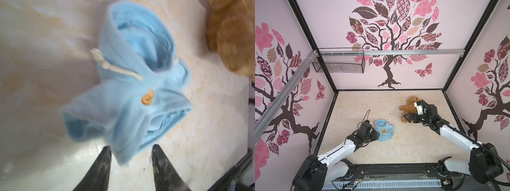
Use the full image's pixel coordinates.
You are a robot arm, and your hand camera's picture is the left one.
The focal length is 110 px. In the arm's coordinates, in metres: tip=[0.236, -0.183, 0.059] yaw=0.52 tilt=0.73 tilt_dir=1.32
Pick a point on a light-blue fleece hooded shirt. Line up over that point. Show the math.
Light-blue fleece hooded shirt: at (135, 92)
Where the gripper would land: (108, 134)
Offset right in the image ~ 0.017 m
Offset up in the image ~ 0.050 m
Image right, in the arm's axes = (cos(yaw), sin(yaw)) = (cos(0.52), sin(0.52)) = (0.868, 0.497)
Image up, in the arm's axes = (-sin(yaw), cos(yaw)) = (-0.497, 0.868)
Move = offset right * image right + offset up * image up = 0.017 * (0.868, 0.497) + 0.050 * (-0.497, 0.868) = (-0.010, 0.052) m
Goal = tip + move = (0.236, -0.183) + (-0.010, 0.052) = (0.226, -0.131) m
Length of the move = sqrt((-0.010)**2 + 0.052**2) = 0.053 m
Lined up to begin with (within 0.02 m)? 0.053 >= 0.02, so no
